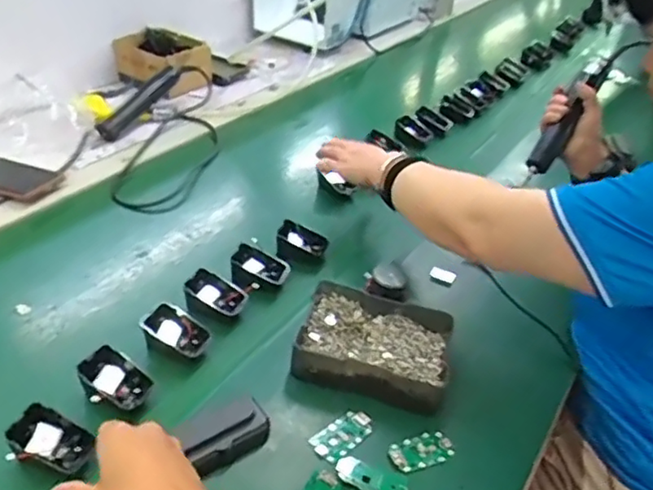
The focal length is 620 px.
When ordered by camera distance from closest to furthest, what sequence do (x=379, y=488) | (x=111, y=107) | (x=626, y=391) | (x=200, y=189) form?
(x=379, y=488) < (x=626, y=391) < (x=200, y=189) < (x=111, y=107)

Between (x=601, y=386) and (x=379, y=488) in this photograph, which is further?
(x=601, y=386)

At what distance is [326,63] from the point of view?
1580mm

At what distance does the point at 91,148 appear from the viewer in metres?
1.01

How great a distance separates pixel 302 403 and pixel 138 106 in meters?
0.69

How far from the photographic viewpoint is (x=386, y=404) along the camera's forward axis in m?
0.65

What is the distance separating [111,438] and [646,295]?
0.51m

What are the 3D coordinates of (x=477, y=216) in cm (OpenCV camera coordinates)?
(16.3, -3.1, 67.0)

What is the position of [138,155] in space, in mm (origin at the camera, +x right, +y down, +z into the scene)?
(-314, -150, 1034)

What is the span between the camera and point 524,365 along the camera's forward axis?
770mm

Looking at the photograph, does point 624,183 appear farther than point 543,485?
No

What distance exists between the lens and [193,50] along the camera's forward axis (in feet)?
4.07

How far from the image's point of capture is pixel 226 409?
0.65 m

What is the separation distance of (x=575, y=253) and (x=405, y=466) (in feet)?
0.90

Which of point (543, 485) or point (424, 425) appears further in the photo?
point (543, 485)

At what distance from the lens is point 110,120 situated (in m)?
1.05

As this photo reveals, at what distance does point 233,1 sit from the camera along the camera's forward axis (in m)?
1.52

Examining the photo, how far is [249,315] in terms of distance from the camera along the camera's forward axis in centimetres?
74.9

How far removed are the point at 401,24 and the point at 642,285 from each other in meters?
1.51

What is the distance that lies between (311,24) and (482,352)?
0.89 meters

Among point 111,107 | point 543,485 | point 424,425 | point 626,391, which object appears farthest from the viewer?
point 111,107

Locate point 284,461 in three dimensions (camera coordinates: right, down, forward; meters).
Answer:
(-0.039, 0.204, 0.582)

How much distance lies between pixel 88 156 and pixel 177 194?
7.45 inches
